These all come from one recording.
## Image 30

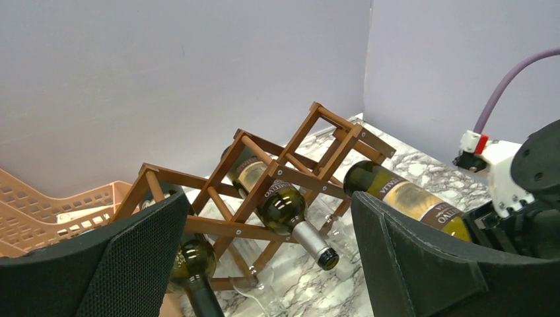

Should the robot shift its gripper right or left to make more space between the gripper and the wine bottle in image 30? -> Left
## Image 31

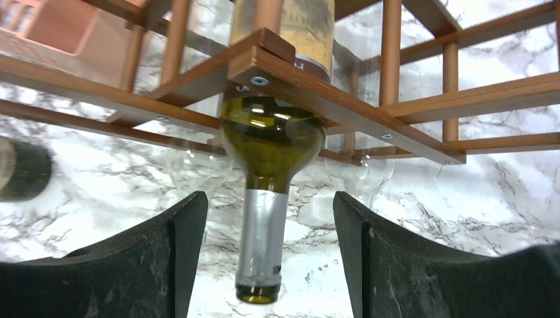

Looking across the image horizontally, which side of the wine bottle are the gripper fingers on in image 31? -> Right
